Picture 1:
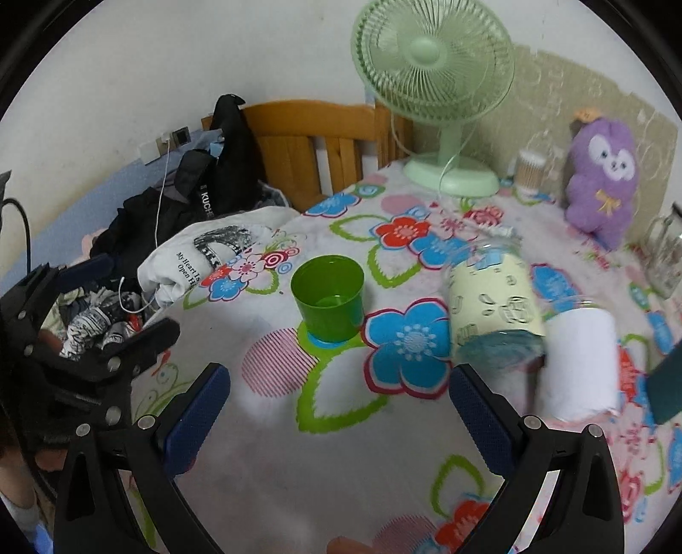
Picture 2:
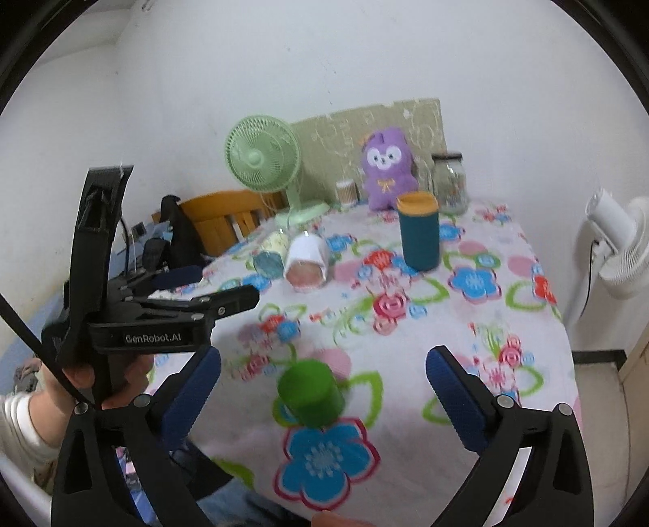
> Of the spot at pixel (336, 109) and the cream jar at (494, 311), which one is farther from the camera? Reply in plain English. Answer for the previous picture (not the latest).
That's the spot at pixel (336, 109).
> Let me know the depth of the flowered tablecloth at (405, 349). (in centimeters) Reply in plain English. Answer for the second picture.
Estimated at 25.2 cm.
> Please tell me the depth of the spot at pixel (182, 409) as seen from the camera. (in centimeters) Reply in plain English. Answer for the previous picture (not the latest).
I'd estimate 7.1 cm.
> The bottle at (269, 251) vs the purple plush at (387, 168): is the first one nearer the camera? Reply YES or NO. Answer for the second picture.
YES.
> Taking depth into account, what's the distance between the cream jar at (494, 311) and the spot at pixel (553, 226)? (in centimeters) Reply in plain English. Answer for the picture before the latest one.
Approximately 30.0 cm.
